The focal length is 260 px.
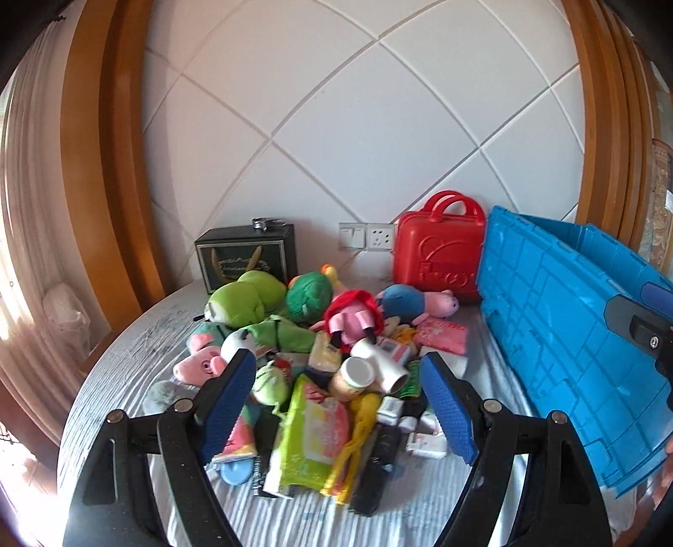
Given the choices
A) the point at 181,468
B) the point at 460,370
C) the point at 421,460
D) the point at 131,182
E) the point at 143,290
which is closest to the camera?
the point at 181,468

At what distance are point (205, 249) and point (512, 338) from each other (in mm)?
772

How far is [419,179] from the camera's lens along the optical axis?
0.66m

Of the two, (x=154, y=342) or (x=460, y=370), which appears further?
(x=154, y=342)

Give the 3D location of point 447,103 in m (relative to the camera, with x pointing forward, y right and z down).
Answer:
(0.533, 0.308, -0.499)

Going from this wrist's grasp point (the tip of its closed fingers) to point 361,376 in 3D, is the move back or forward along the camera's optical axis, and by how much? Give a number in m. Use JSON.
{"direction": "forward", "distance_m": 0.234}

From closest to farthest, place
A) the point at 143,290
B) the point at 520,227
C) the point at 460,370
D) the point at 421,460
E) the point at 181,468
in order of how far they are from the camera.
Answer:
the point at 181,468
the point at 421,460
the point at 520,227
the point at 460,370
the point at 143,290

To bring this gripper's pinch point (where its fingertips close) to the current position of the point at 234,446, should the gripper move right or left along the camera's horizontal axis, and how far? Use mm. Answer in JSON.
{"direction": "left", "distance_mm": 136}

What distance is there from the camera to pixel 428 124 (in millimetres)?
573

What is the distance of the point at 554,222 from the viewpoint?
0.46 meters

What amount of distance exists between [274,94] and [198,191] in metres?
0.37

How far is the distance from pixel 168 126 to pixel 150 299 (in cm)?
60.4

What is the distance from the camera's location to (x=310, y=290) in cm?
54.0

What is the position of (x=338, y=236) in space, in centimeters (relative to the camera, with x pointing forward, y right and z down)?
(75.3, 0.9, -14.3)

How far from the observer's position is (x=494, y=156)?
0.59 metres

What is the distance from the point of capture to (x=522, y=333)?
0.37 meters

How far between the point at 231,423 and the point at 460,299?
675mm

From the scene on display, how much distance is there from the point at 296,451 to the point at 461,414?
28.2 centimetres

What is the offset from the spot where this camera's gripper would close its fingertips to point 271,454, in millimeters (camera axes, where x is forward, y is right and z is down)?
(168, -90, 202)

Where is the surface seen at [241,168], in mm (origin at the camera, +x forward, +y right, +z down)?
(659, -272, -334)

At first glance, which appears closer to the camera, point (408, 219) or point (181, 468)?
point (181, 468)

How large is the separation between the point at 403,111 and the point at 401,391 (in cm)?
66.6

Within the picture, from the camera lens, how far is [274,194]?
2.286ft

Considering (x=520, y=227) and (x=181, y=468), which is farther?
(x=520, y=227)

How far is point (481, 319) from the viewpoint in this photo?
0.60 m

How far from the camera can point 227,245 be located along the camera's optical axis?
653 millimetres

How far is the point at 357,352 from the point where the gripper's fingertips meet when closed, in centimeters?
30.4
